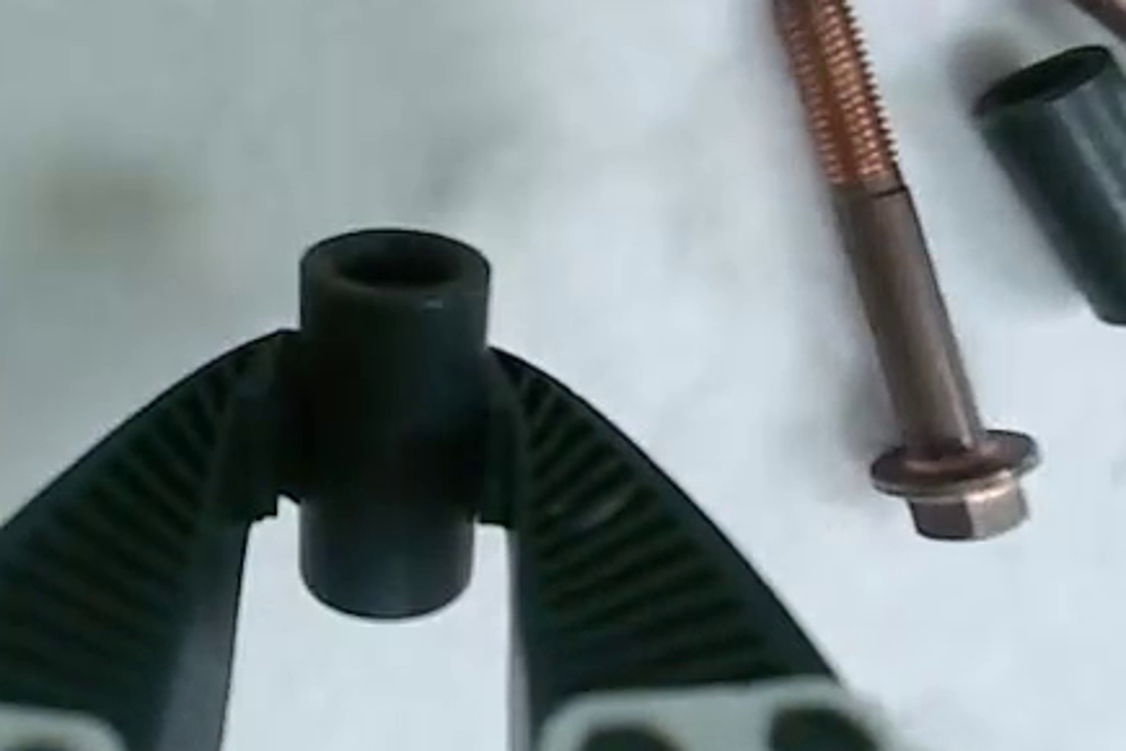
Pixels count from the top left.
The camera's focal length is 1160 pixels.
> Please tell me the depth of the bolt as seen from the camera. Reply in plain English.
The bolt sits about 154 millimetres away.
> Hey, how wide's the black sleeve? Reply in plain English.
22 millimetres, roughly.
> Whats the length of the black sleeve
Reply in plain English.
42 millimetres, roughly.
